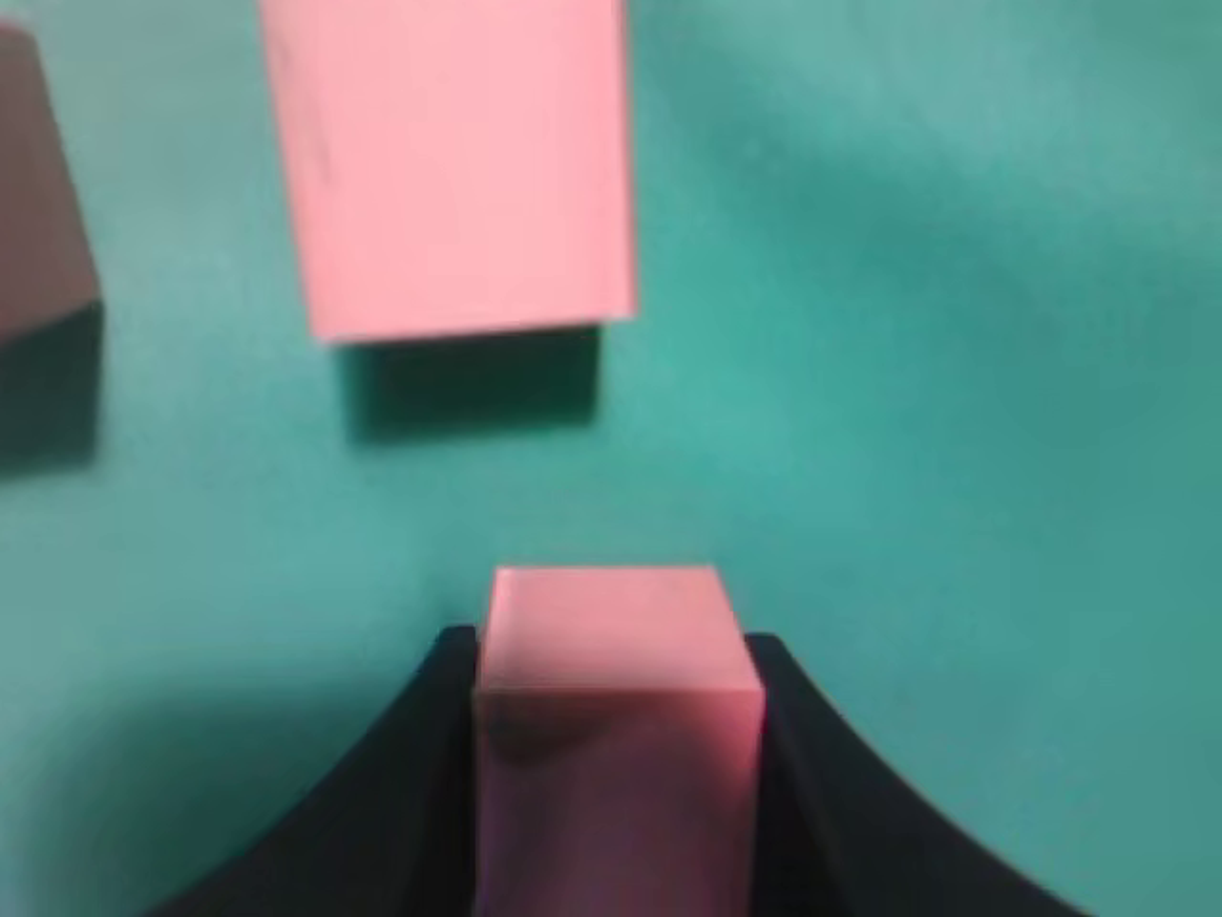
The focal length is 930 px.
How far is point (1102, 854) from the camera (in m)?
0.15
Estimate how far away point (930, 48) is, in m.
0.11
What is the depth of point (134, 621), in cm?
12.4
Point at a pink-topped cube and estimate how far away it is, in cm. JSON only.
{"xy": [48, 277], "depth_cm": 9.6}
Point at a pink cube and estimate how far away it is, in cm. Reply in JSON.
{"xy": [617, 692], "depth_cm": 9.6}
